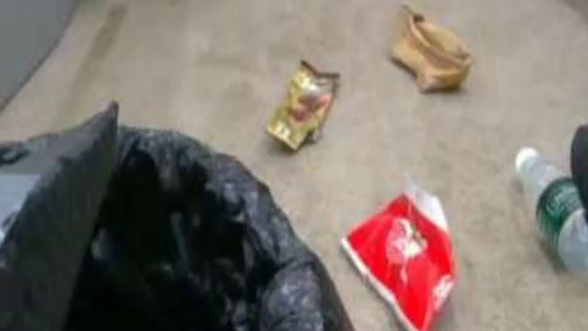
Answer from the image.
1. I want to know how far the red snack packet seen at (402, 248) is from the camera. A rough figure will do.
65 cm
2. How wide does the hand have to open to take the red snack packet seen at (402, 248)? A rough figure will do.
9 cm
